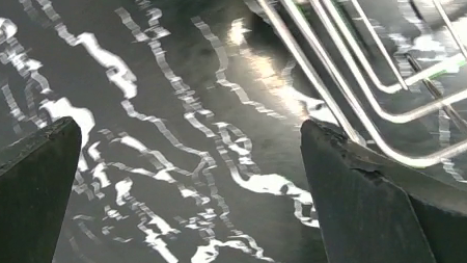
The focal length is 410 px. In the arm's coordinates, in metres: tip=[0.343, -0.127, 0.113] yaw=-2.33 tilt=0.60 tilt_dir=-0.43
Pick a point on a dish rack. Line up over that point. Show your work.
Dish rack: at (358, 67)
Going straight down, the gripper lands at: (229, 60)
Offset right in the picture ≈ 0.073 m
Offset up in the picture ≈ 0.002 m
Picture right, in the arm's axes = (cos(yaw), sin(yaw)) = (cos(-2.33), sin(-2.33)) = (-0.688, -0.725)
Picture up, in the arm's axes = (-sin(yaw), cos(yaw)) = (0.725, -0.688)
Move = offset right * picture right + offset up * picture up = 0.073 * (-0.688, -0.725) + 0.002 * (0.725, -0.688) = (-0.049, -0.054) m
Goal = tip + move = (0.343, -0.127) + (-0.049, -0.054) = (0.294, -0.181) m
Length of the move = sqrt((-0.049)^2 + (-0.054)^2) = 0.073 m
Lined up before moving (within 0.02 m)? 0.073 >= 0.02, so no
